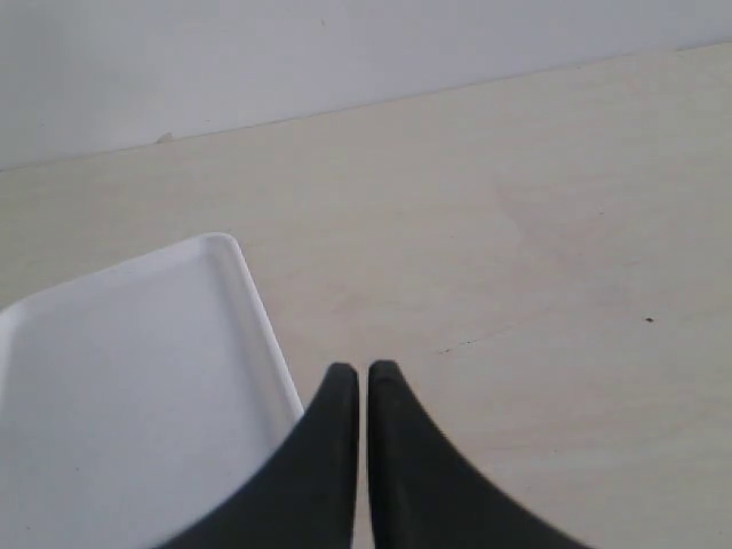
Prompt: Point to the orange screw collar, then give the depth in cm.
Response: Not in view.

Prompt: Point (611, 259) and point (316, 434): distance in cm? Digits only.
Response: 35.2

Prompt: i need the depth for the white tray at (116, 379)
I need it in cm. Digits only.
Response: 37.4

